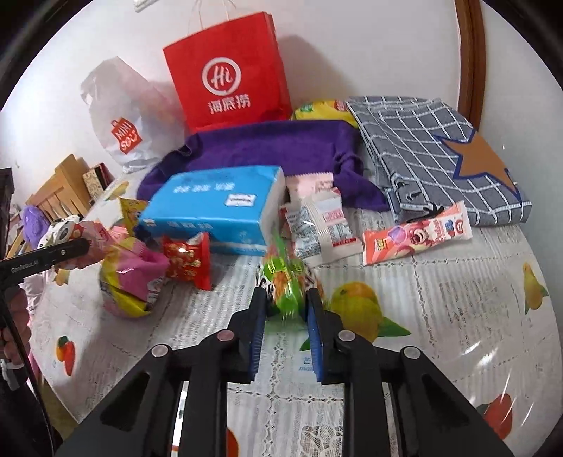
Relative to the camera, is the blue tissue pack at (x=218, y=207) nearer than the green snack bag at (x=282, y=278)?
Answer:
no
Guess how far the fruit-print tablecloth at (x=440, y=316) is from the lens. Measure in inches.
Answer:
5.6in
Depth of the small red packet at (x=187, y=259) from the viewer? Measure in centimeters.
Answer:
18.9cm
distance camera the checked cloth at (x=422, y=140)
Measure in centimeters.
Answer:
29.0cm
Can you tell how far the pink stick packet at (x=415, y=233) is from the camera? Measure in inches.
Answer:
6.8in
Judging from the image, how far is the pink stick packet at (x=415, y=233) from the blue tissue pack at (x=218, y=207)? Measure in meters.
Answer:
0.182m
